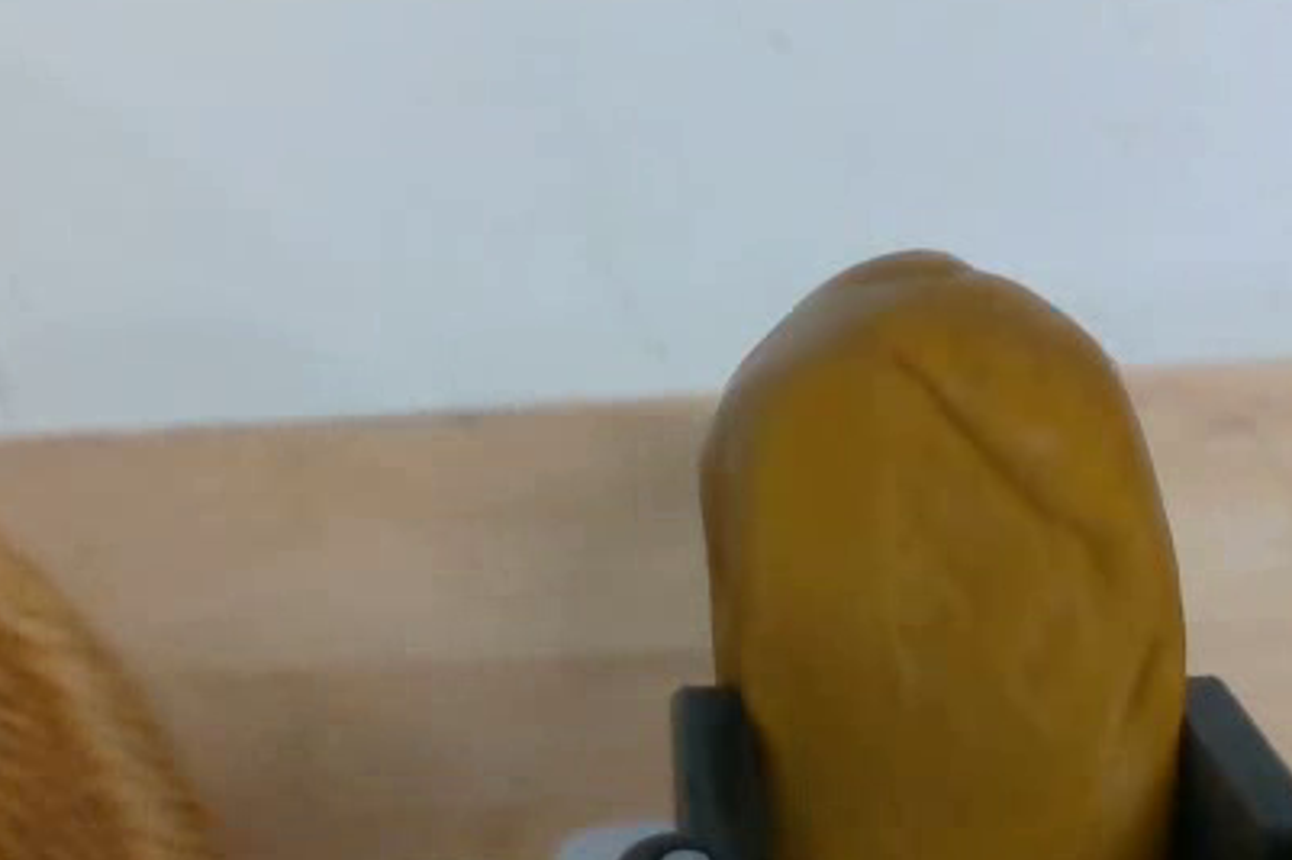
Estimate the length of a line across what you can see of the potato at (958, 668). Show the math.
True size ≈ 4.2 cm
Edge pixels: (742, 695), (1183, 640)
Size in pixels = √((1183 − 742)² + (695 − 640)²) = 444 px
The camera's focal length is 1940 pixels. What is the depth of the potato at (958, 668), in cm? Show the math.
Distance = focal length × true size / size in pixels = 1940 × 4.2 / 444 = 18.4 cm
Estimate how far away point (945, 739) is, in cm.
18.0
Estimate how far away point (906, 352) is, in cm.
18.6
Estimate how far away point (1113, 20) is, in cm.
35.5
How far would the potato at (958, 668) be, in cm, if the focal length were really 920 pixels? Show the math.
Distance = focal length × true size / size in pixels = 920 × 4.2 / 444 = 8.7 cm
